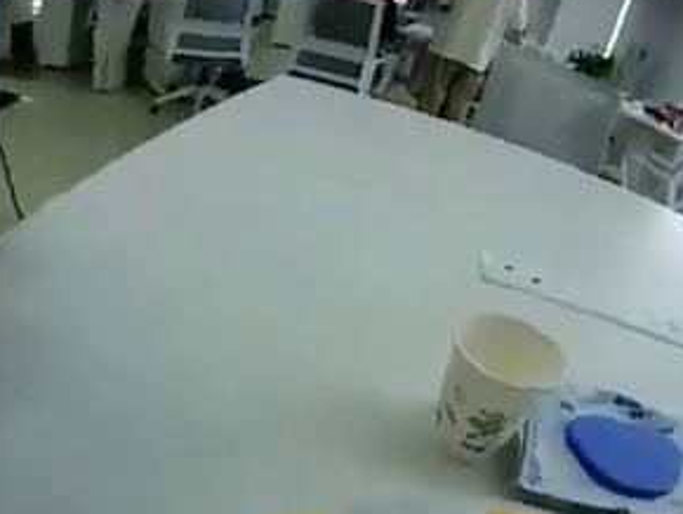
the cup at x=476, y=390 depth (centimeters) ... 27.5
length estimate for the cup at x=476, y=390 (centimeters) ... 8.9
